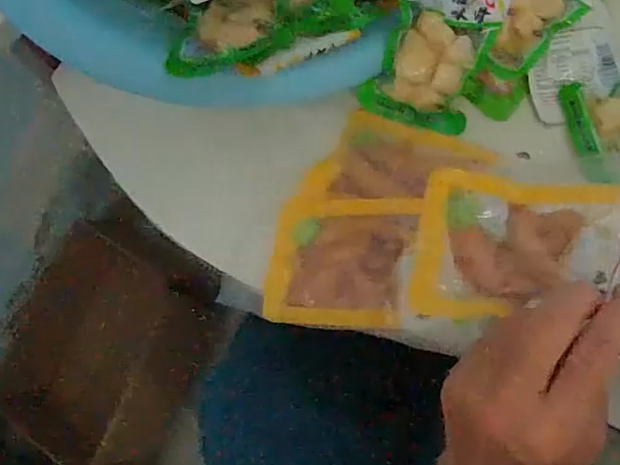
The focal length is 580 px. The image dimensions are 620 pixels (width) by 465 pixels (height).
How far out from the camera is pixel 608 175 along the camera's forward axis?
1.135ft

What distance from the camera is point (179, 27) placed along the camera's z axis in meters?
0.324

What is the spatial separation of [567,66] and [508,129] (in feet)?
0.218

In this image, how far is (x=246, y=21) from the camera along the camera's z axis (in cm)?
31.5

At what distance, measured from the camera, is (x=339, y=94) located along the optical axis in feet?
1.300

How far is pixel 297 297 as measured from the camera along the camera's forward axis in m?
0.357

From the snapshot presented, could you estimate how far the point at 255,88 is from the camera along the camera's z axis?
0.391 meters

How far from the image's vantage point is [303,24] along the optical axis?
0.335m

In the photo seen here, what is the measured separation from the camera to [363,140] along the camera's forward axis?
1.261 feet

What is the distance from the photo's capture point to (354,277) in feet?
1.130

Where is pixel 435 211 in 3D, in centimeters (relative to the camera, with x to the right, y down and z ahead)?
(7.0, -1.2, 31.7)

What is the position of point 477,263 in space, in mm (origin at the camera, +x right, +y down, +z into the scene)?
(88, 17, 295)

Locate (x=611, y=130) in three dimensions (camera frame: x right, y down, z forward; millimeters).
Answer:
(199, -70, 343)
